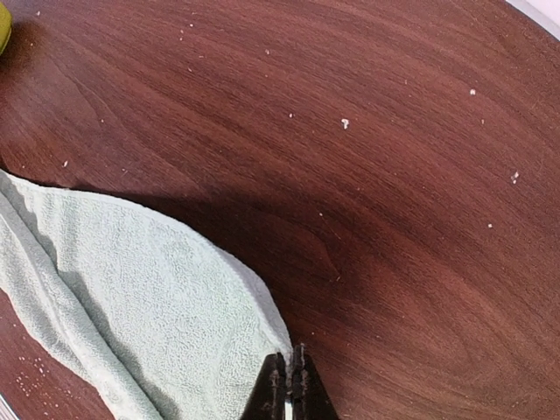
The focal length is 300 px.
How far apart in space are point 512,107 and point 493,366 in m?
0.168

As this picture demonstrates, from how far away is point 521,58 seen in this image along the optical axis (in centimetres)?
14.1

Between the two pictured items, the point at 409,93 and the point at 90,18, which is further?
the point at 90,18

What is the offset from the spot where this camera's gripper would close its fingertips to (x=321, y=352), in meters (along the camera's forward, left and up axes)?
(0.071, -0.021, -0.032)

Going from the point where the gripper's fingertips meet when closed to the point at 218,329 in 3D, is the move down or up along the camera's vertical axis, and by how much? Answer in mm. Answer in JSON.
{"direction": "down", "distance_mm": 20}

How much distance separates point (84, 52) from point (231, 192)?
0.683ft

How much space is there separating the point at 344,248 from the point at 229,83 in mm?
124

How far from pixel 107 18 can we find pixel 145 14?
5.2 centimetres

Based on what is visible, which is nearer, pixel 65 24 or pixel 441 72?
pixel 441 72

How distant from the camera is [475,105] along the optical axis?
0.149 metres

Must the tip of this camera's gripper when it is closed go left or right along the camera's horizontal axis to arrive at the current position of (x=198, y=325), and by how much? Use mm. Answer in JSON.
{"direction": "left", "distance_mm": 56}

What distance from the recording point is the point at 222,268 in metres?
0.167

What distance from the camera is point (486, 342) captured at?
0.143 metres

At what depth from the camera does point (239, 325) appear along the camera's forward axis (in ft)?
0.548

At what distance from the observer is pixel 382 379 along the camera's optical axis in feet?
0.510

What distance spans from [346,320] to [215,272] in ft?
0.268

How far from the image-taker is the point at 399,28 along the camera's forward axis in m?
0.158

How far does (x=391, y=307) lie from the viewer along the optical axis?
156 mm

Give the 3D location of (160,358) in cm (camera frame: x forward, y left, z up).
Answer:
(18.0, 8.8, -10.7)

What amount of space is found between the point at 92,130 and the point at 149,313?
14.9 cm

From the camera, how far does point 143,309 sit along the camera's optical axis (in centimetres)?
18.3

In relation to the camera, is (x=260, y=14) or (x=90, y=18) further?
(x=90, y=18)

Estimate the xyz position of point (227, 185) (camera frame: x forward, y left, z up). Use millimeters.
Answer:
(176, 34, 13)

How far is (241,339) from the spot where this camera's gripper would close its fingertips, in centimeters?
8.3

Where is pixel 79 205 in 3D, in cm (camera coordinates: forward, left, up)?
(19.7, 16.2, 0.2)
